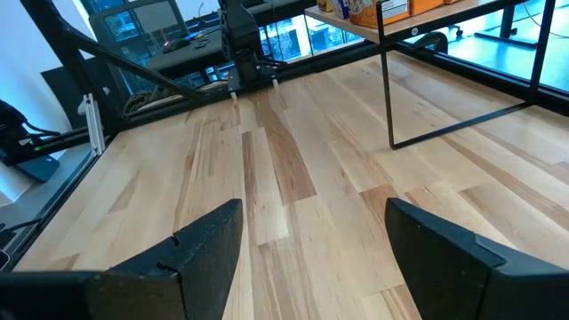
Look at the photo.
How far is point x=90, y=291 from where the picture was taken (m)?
0.037
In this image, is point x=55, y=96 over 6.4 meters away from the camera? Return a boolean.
false
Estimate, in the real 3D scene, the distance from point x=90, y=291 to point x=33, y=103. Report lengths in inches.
152.1
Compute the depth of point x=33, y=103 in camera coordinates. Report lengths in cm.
287.2
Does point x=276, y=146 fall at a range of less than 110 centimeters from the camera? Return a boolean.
true
